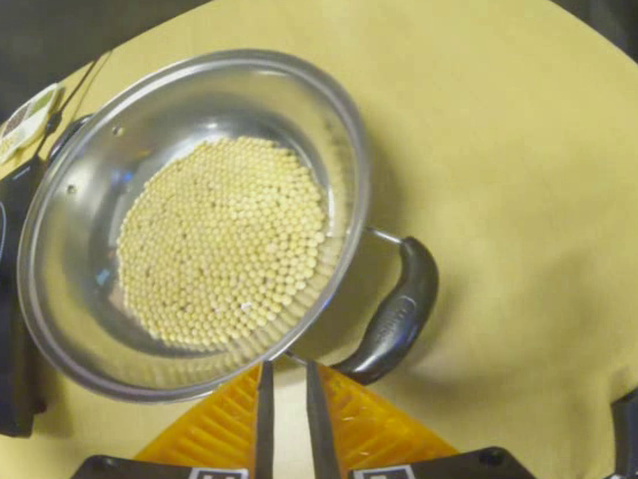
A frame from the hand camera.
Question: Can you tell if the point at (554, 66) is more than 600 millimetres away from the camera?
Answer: nope

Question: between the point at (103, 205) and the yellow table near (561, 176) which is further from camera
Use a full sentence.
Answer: Depth comparison of the point at (103, 205) and the yellow table near (561, 176): the farther is the point at (103, 205).

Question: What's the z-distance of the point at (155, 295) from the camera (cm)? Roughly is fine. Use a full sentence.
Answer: From where the picture was taken, the point at (155, 295) is about 25 centimetres away.

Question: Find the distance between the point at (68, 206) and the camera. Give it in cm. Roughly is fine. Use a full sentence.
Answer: Relative to the camera, the point at (68, 206) sits at a depth of 26 centimetres.

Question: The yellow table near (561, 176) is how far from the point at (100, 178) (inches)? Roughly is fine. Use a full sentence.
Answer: From the point at (100, 178) to the yellow table near (561, 176) it is 15 inches.

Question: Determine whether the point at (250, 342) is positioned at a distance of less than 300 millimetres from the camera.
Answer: yep

